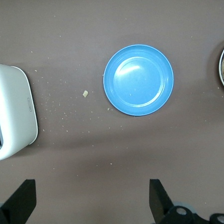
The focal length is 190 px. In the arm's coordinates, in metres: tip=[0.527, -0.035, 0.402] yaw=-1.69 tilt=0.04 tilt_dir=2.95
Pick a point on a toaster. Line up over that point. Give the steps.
Toaster: at (10, 103)
Spot straight below the gripper: (102, 113)
Gap right in the image ≈ -0.199 m
Gap up in the image ≈ 0.048 m
Image right, in the arm's axes = (cos(yaw), sin(yaw)) = (cos(-1.69), sin(-1.69)) = (-0.119, -0.993)
Image up, in the arm's axes = (-sin(yaw), cos(yaw)) = (0.993, -0.119)
Move = gap right × image right + gap up × image up = -0.199 × (-0.119, -0.993) + 0.048 × (0.993, -0.119) = (0.071, 0.192) m
Target = tip + move = (0.527, -0.035) + (0.071, 0.192) = (0.598, 0.157) m
Length of the move = √(0.071² + 0.192²) = 0.205 m
Lined up already (within 0.02 m)? 0.205 ≥ 0.02, so no
